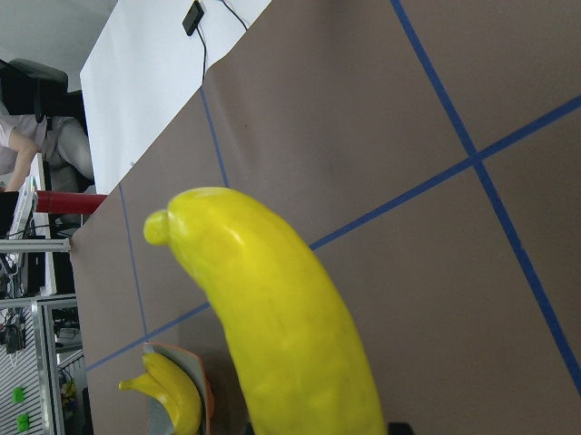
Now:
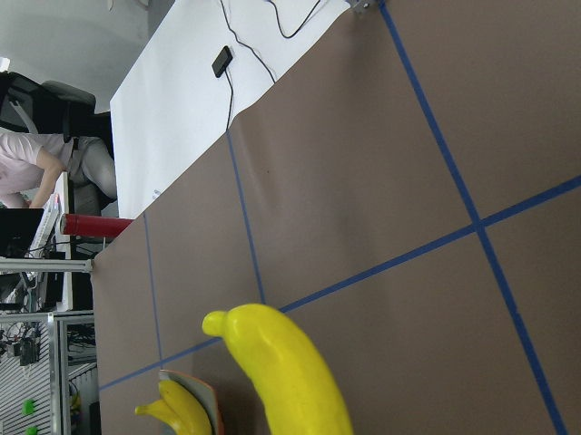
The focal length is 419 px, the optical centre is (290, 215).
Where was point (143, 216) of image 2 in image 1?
[119, 187]
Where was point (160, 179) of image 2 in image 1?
[135, 150]
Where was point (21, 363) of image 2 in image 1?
[7, 351]
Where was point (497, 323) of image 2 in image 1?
[499, 262]
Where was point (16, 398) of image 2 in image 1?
[6, 386]
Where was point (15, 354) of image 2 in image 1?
[2, 343]
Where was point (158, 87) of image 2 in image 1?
[128, 52]
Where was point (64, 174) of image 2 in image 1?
[38, 155]
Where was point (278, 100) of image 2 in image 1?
[252, 46]
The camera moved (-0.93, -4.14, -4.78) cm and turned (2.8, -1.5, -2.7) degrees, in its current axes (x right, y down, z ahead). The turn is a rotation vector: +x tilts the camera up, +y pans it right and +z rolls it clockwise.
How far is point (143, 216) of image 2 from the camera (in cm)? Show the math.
Match in image 1: (119, 187)
Lens distortion: small
Corrected for the turn = (119, 187) rotated by (-2.8, 1.5, 2.7) degrees = (133, 200)
Parallax in y = 200 - 216 = -16 px
Pixels from centre = 200 - 215 = -15 px
Depth = (focal length * move down - pixels from centre * move ahead) / parallax = (419 * (-4.14) - (-15) * (-4.78)) / (-16) = (-1734.66 - 71.7) / (-16) = -1806.36 / (-16) = 112.9 cm
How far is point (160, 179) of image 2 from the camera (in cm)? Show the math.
Match in image 1: (135, 150)
Lens distortion: small
Corrected for the turn = (135, 150) rotated by (-2.8, 1.5, 2.7) degrees = (151, 164)
Parallax in y = 164 - 179 = -15 px
Pixels from centre = 164 - 215 = -51 px
Depth = (focal length * move down - pixels from centre * move ahead) / parallax = (419 * (-4.14) - (-51) * (-4.78)) / (-15) = (-1734.66 - 243.78) / (-15) = -1978.44 / (-15) = 131.9 cm
